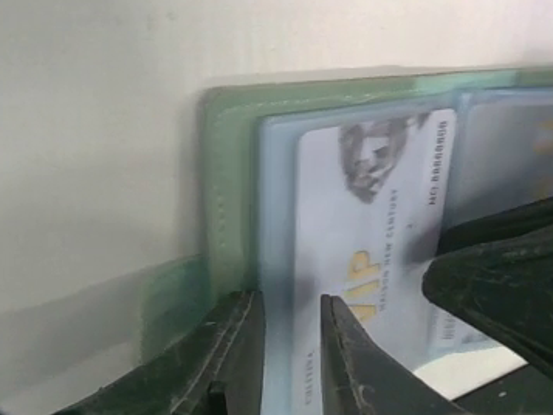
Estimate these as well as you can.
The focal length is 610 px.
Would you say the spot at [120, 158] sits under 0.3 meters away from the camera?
yes
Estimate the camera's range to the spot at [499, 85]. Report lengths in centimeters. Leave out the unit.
17.7
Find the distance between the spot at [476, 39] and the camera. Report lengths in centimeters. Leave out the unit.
17.0
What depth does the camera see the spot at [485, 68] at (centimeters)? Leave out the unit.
17.6
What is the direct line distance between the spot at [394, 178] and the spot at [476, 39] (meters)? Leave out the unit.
0.047
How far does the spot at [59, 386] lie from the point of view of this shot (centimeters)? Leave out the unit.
14.3
